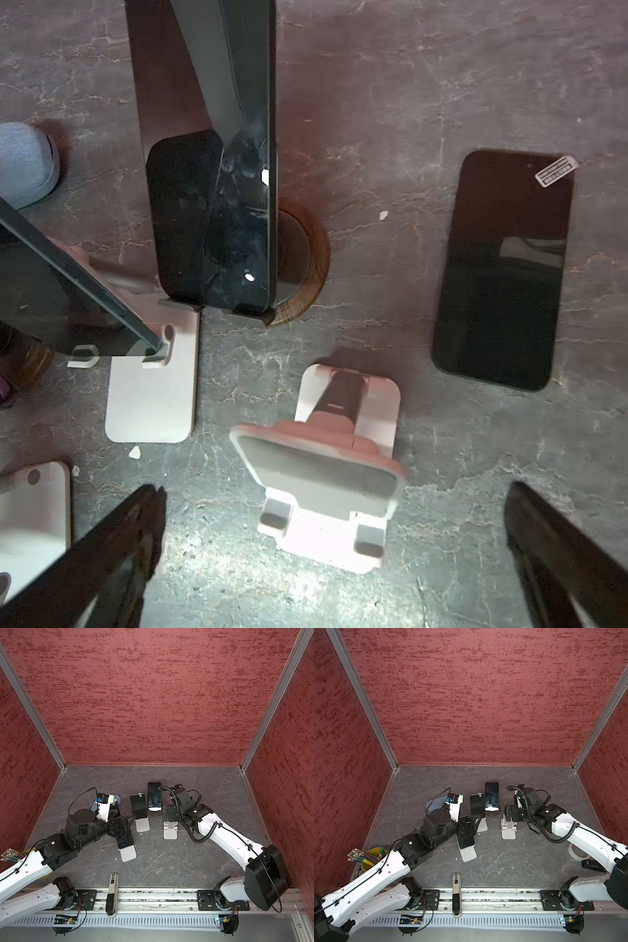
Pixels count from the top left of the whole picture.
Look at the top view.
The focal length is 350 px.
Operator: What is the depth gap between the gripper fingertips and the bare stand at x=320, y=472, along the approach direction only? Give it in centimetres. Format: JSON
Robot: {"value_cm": 2.5}
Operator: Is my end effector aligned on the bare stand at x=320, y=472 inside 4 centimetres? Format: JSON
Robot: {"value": true}
